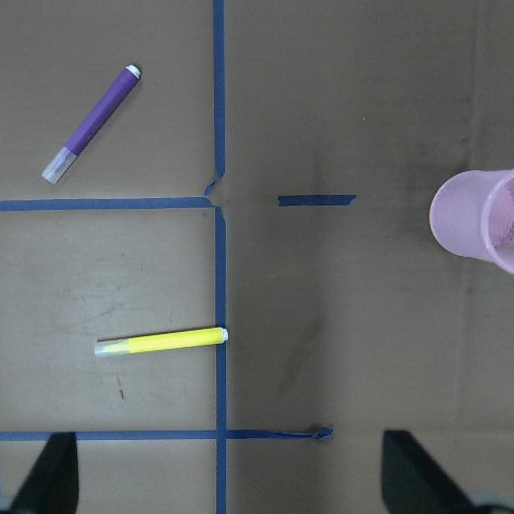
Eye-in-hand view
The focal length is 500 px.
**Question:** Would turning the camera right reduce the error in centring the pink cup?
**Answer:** yes

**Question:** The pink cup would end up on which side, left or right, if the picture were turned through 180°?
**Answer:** left

